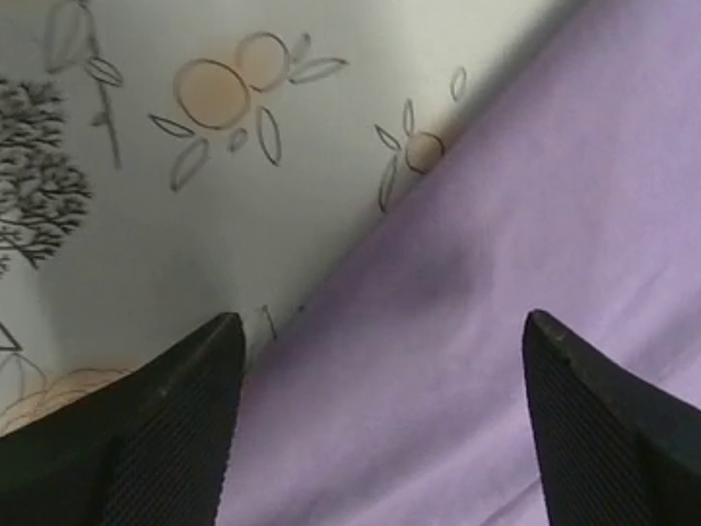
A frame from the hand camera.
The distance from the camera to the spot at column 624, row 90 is 0.149 metres.
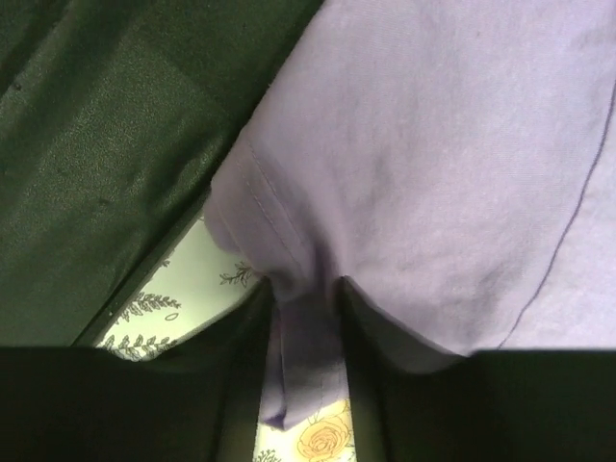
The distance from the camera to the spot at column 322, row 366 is 0.155 metres.
